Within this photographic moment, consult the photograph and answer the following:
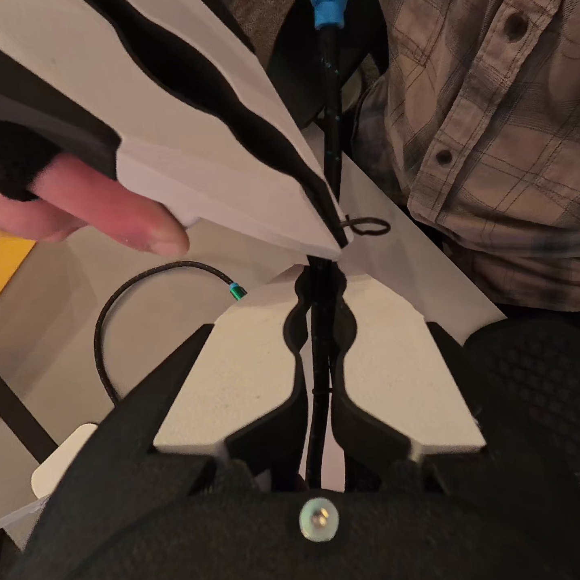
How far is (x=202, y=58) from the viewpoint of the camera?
0.094 m

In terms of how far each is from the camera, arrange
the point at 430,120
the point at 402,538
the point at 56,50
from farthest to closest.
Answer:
the point at 430,120, the point at 56,50, the point at 402,538

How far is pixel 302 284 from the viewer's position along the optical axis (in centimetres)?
11.3

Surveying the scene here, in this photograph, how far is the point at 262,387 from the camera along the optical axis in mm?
75

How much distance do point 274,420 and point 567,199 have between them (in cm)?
27.4

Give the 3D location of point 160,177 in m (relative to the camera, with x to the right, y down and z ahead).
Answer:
(-0.030, -0.026, 0.080)

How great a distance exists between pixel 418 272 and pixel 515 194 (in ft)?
0.428

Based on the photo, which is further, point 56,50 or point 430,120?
point 430,120

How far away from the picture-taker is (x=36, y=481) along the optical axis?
0.522 m

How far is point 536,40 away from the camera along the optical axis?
0.557ft

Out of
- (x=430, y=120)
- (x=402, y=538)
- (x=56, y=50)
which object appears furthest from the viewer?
(x=430, y=120)

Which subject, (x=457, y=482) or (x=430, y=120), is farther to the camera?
(x=430, y=120)

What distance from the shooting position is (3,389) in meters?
0.531

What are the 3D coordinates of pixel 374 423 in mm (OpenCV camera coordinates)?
(18, 27, 65)

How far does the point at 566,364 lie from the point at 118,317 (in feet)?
1.762

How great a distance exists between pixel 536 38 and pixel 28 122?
238 mm

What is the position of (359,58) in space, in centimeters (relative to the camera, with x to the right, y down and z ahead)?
(7.3, -23.4, 32.9)

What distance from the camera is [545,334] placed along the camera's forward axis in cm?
30.9

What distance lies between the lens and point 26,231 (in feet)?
0.380

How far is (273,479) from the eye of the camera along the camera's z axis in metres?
0.367

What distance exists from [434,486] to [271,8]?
1.432m

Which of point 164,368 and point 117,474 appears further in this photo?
point 164,368

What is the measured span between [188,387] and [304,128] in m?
0.367
